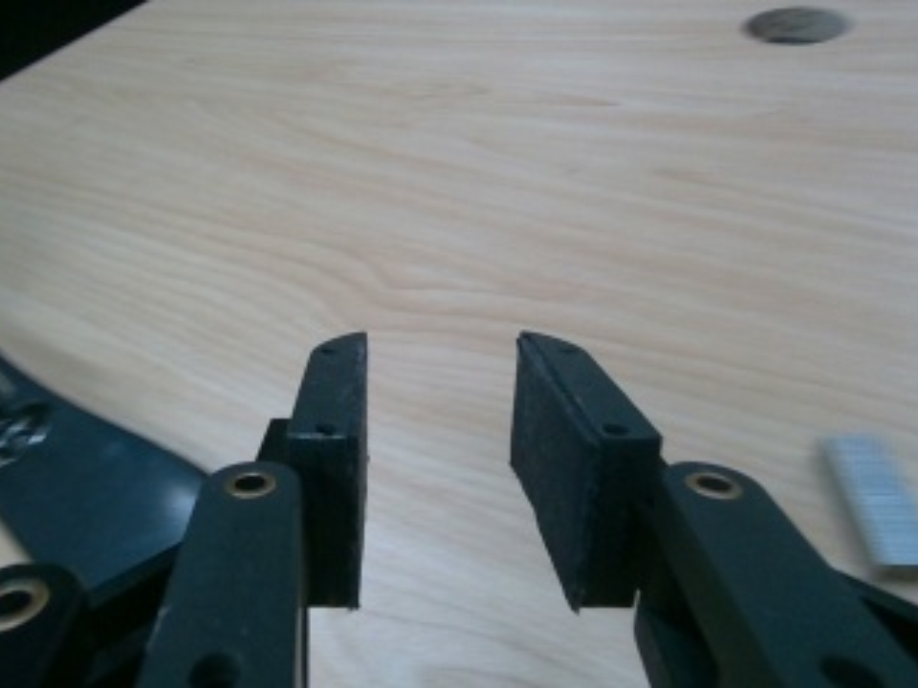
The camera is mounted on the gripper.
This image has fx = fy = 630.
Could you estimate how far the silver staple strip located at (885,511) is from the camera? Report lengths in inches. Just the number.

5.8

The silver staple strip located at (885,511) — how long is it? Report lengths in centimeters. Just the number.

3.4

